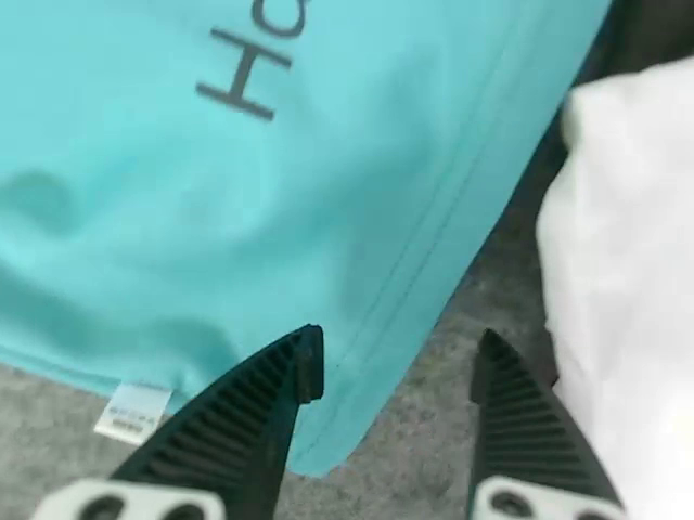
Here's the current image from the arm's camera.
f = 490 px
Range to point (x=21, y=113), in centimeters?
Approx. 12.9 cm.
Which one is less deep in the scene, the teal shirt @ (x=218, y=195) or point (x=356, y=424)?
The teal shirt @ (x=218, y=195).
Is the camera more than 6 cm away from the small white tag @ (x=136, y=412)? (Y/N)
Y.
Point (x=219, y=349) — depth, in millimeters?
Approx. 149 mm.
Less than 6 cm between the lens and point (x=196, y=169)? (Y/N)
N.
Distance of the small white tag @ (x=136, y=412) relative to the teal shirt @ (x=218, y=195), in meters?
Approx. 0.069 m.
